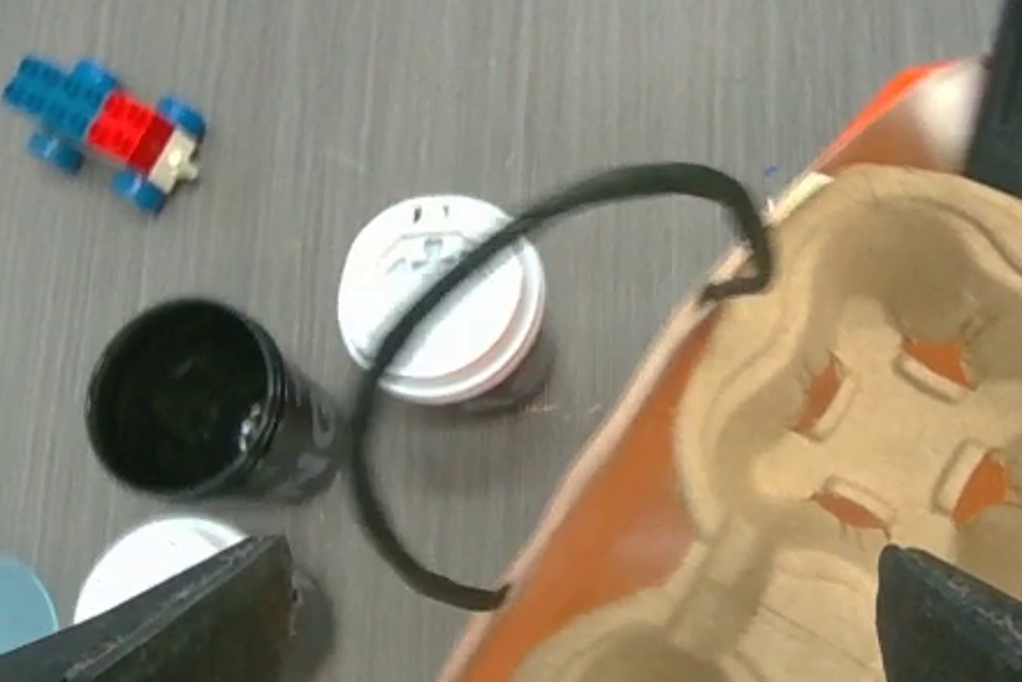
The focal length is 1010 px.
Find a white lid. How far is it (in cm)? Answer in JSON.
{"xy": [170, 541], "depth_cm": 41.2}
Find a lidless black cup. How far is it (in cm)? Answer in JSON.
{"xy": [212, 425], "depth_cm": 49.4}
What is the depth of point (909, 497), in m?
0.221
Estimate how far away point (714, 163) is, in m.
0.515
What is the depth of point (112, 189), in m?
0.579
